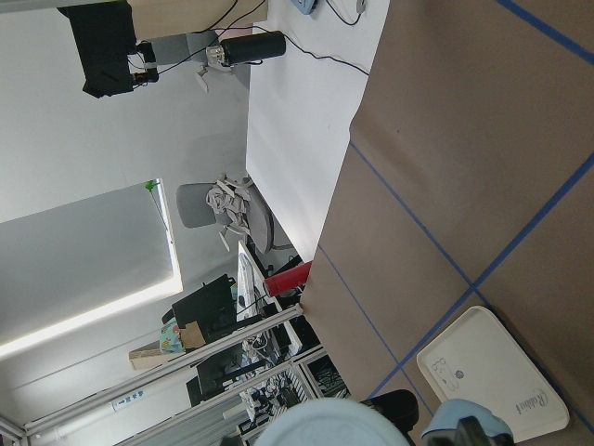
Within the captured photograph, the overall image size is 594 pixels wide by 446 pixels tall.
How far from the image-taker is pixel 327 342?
1454 millimetres

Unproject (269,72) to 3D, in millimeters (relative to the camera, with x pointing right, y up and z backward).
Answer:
(-93, 490, -1407)

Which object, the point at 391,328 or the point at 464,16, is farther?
the point at 391,328

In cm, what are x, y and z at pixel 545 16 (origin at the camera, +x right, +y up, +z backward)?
(29.0, 24.1, -50.2)

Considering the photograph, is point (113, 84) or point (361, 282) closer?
point (361, 282)

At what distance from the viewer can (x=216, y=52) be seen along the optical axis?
3.905 ft

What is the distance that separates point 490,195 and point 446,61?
213mm

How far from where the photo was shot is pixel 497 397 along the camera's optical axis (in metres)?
0.784

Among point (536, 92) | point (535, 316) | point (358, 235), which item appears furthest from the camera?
point (358, 235)

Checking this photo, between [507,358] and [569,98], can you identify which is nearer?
[569,98]

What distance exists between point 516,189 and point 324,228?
0.633m

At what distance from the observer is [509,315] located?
2.302 ft

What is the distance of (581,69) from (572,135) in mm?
77

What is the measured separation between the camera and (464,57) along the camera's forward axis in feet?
2.022

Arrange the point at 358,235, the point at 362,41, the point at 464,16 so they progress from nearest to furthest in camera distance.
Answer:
the point at 464,16 < the point at 362,41 < the point at 358,235

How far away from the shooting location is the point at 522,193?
23.85 inches

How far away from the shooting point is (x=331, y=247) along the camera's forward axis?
1.194 metres

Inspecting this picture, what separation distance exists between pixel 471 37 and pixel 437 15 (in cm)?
7.1

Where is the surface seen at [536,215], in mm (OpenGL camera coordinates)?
(332, 9, -596)

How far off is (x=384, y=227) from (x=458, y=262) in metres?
0.201

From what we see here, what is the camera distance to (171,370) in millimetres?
1392

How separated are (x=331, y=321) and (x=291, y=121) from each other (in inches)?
25.65

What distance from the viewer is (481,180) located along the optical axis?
0.663 metres
